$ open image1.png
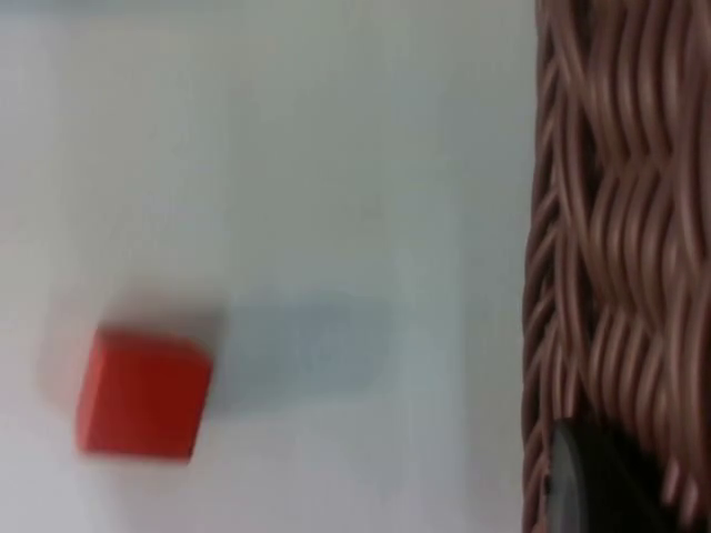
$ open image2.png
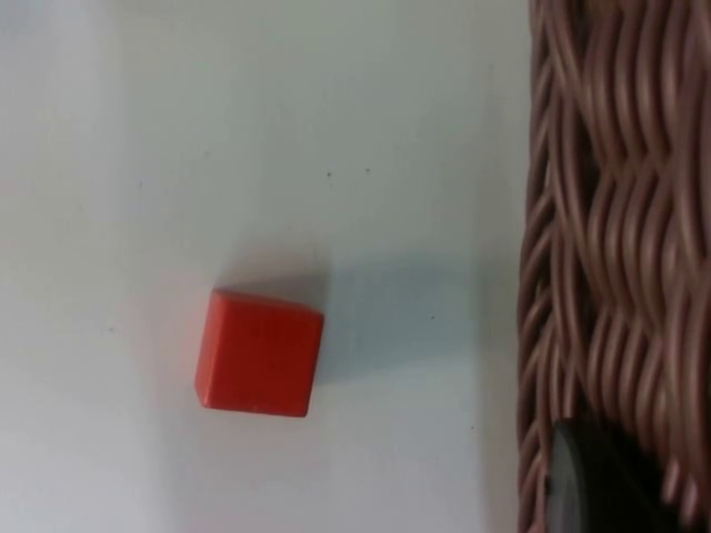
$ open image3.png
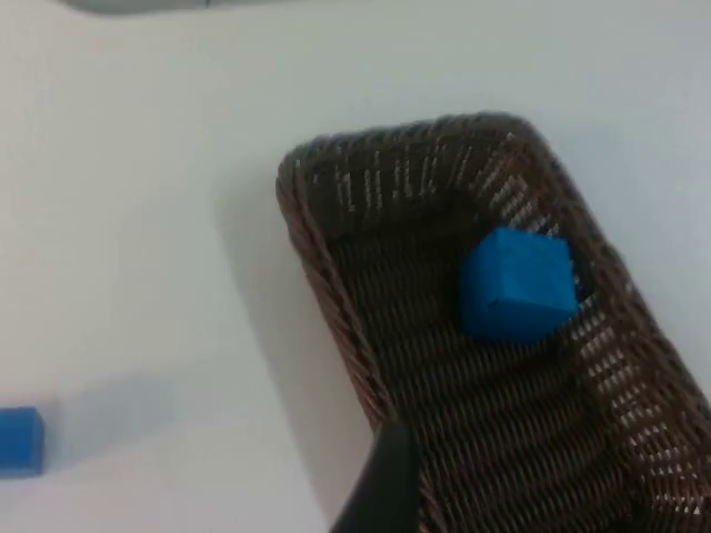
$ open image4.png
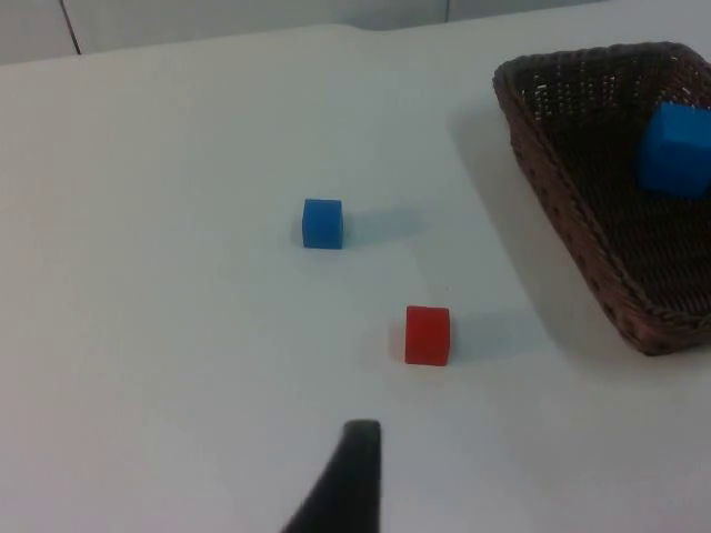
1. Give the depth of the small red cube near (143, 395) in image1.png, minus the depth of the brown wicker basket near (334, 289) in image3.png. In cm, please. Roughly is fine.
-17 centimetres
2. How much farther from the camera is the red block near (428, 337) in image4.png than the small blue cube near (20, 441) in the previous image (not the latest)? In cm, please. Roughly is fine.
13 centimetres
